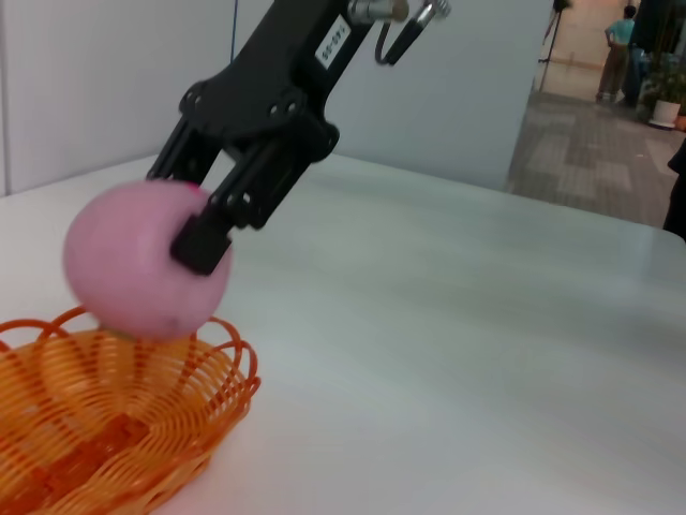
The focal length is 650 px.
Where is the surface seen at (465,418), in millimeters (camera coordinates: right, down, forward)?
(68, 83, 342)

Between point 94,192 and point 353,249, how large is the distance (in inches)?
9.27

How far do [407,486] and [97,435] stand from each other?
13.7 cm

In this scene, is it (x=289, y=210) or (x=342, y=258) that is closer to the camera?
(x=342, y=258)

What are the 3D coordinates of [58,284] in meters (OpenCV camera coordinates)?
(-0.175, 0.015, 0.416)

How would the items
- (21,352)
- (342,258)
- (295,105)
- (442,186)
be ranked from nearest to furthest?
(295,105)
(21,352)
(342,258)
(442,186)

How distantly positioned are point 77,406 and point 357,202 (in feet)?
1.359

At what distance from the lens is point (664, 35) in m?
3.528

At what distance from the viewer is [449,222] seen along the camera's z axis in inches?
25.28

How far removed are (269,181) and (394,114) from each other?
0.592 m

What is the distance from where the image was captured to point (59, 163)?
583mm

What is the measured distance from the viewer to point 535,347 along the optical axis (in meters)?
0.426

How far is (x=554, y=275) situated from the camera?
1.805ft

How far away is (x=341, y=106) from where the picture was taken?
2.679 feet

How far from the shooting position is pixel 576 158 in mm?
2892

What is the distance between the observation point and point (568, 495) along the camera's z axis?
0.979 feet

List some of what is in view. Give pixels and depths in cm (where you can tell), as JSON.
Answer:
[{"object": "grey partition wall", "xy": [472, 75], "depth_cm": 76.6}, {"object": "peach", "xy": [134, 263]}]

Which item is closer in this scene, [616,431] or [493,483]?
[493,483]
